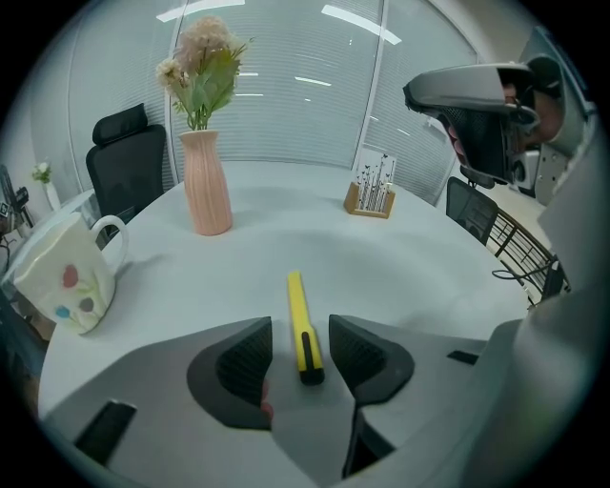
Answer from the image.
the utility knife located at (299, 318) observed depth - 4.2 in
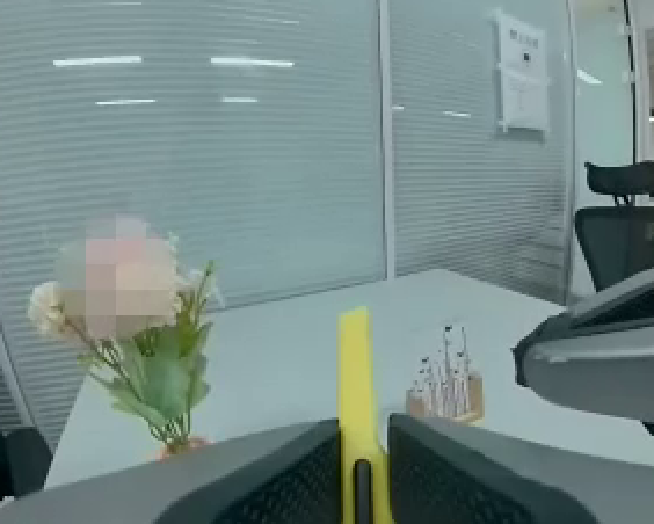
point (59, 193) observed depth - 28.1 in
